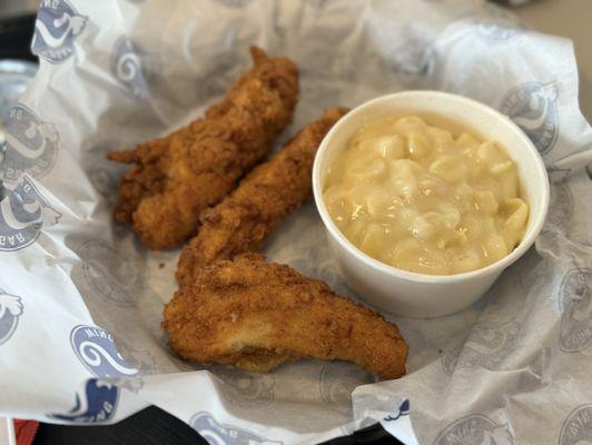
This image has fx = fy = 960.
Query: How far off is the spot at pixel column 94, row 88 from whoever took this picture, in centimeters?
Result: 44.3 cm
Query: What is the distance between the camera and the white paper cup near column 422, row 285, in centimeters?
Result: 37.4 cm
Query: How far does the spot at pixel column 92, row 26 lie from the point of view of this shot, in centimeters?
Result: 44.1 cm
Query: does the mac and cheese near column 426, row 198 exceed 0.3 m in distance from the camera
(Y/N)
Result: Y
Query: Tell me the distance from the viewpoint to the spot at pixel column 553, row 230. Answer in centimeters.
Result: 40.2 cm
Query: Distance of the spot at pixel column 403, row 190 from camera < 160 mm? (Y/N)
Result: N
